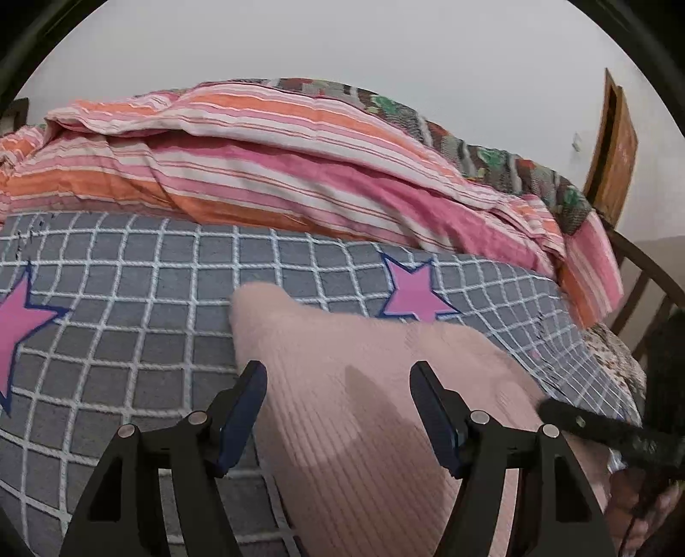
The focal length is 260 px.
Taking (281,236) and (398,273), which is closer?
(281,236)

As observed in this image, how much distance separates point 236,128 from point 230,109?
0.039 meters

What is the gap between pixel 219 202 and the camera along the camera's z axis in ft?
0.879

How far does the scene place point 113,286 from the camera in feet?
0.602

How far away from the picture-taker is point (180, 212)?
0.847ft

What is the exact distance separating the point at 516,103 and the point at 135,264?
2.872 feet

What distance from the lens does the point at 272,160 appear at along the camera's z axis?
26.9 centimetres

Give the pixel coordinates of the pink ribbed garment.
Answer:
(343, 411)

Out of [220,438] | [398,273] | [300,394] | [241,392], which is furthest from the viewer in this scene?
[398,273]

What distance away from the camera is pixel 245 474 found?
112mm

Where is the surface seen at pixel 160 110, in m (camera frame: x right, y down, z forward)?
(-0.231, -0.244, 0.217)

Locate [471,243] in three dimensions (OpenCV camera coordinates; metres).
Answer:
(0.213, -0.088, 0.379)

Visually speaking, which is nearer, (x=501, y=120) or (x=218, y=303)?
(x=218, y=303)

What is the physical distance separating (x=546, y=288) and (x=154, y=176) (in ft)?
2.156

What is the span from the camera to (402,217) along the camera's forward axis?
13.18 inches

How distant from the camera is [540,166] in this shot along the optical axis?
46.2 cm

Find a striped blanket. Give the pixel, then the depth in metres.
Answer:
(257, 154), 0.262 metres

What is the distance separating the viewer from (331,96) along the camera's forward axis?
343mm

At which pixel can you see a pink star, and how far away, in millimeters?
(413,296), 308 millimeters

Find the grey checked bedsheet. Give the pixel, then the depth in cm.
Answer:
[129, 343], 15.3 cm

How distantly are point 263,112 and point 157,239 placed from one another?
19.4 cm
